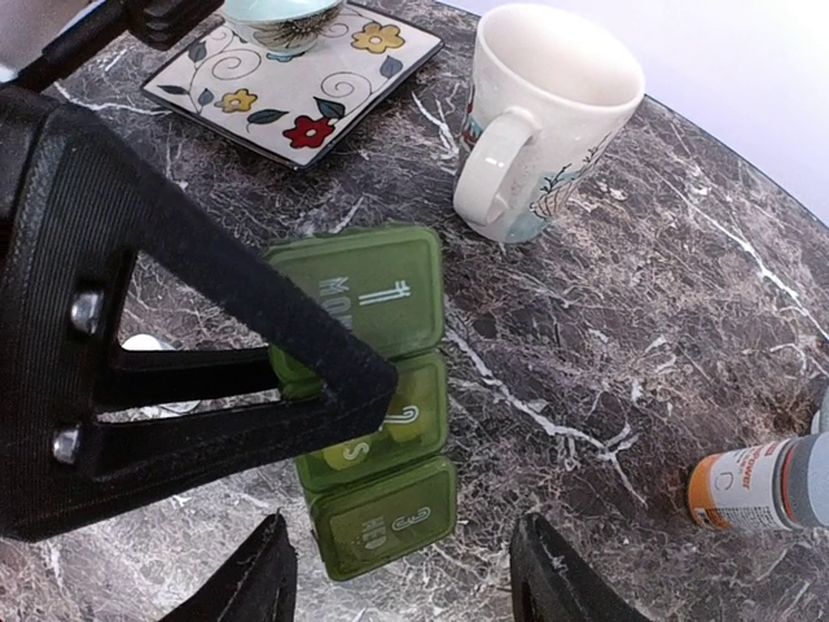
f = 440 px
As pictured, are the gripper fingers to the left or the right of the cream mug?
Left.
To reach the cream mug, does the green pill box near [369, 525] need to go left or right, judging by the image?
Right.
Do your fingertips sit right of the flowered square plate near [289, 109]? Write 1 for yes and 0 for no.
1
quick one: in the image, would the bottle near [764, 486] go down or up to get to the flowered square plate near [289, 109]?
Up.
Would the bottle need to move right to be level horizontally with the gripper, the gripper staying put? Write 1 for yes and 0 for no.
0
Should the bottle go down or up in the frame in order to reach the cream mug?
Up.
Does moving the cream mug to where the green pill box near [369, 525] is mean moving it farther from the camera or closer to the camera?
Closer.
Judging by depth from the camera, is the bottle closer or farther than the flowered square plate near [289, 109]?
Closer.
